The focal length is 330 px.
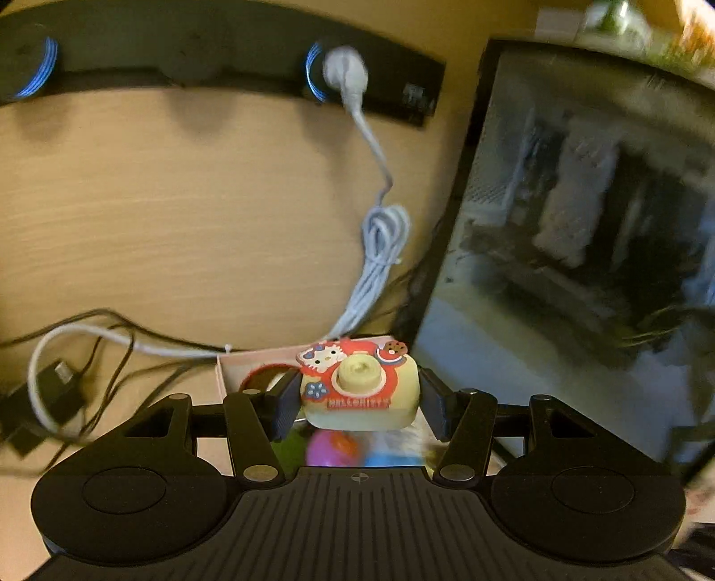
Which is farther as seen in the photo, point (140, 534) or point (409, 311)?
point (409, 311)

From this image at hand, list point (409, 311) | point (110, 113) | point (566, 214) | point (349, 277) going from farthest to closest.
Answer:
point (409, 311) > point (349, 277) > point (566, 214) > point (110, 113)

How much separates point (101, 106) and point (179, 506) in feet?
0.966

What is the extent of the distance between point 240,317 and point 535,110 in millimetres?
382

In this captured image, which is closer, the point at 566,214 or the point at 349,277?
the point at 566,214

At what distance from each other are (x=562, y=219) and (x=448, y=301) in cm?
16.5

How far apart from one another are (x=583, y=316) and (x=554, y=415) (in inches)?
8.90

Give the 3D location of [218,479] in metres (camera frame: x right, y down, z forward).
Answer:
(-0.028, 0.037, 0.057)

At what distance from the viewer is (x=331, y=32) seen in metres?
0.237

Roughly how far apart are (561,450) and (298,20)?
32.9 centimetres

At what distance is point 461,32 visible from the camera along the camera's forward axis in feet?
1.001

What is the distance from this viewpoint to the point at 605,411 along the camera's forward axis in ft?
0.759

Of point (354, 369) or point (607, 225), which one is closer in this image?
point (354, 369)

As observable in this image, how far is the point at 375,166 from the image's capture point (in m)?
0.359

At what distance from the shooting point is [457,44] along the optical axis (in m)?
0.310

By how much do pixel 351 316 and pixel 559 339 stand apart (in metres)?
0.260

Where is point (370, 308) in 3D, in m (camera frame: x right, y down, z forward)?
(0.015, 0.015, 0.436)

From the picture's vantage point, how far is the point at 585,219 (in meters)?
0.243

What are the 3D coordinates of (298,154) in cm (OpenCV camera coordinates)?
(-5.9, -13.9, 30.7)

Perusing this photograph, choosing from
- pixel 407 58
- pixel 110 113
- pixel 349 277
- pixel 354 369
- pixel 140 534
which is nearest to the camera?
pixel 140 534

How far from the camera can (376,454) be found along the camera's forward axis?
0.250 metres

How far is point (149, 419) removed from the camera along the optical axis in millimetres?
76

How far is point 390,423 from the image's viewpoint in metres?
0.129
